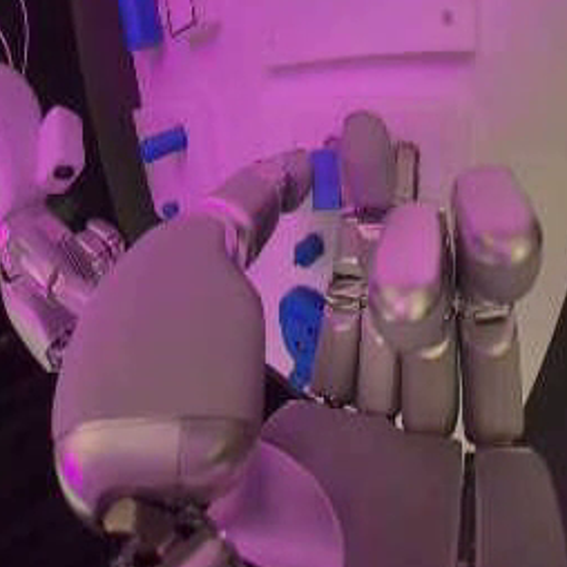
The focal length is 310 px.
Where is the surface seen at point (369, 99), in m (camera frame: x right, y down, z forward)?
(0.039, -0.066, 0.123)

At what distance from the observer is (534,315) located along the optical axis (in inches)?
4.41

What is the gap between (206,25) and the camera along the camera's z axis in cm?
16.6

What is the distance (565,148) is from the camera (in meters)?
0.08

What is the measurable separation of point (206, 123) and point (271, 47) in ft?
0.28

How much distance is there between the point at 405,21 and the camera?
93mm

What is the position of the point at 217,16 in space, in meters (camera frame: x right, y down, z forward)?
(-0.045, -0.137, 0.164)

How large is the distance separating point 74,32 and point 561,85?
0.68 meters

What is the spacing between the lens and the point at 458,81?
94mm

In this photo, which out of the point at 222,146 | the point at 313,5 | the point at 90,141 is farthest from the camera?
the point at 90,141

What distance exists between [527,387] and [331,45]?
0.17 meters

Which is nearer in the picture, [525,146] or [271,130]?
[525,146]

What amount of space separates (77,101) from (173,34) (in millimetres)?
444

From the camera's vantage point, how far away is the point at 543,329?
11.1 centimetres

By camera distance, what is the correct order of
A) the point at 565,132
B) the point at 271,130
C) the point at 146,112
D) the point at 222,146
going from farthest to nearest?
the point at 146,112
the point at 222,146
the point at 271,130
the point at 565,132

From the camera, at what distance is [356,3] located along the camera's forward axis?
0.336 ft

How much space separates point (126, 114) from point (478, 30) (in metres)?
0.40

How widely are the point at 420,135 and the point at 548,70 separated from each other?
0.06 meters

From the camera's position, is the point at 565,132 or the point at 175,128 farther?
the point at 175,128

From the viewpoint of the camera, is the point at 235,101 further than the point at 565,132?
Yes

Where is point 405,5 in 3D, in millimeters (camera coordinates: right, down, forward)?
(47, -85, 90)

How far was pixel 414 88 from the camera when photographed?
0.11 metres

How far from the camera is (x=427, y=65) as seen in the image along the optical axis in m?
0.10
